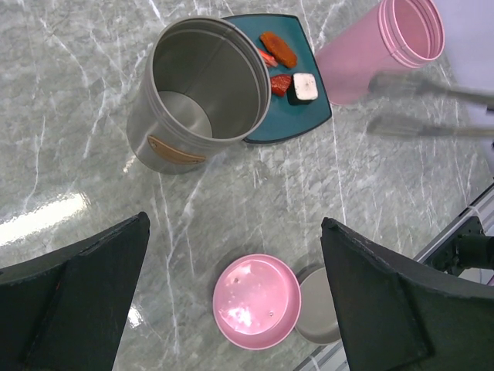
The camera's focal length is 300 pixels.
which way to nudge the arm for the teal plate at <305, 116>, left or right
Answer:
Right.
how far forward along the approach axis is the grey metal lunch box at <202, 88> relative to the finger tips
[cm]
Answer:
Around 23.1 cm.
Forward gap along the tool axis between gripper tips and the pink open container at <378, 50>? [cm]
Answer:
Around 32.9 cm.
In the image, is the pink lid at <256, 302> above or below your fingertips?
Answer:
Below.
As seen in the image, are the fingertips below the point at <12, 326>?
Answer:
No.
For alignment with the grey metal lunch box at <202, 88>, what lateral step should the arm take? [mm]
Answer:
48 mm to the left.
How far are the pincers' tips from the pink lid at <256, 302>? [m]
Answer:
Around 0.273 m.
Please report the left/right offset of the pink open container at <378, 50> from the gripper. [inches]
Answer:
7.3 in to the right.
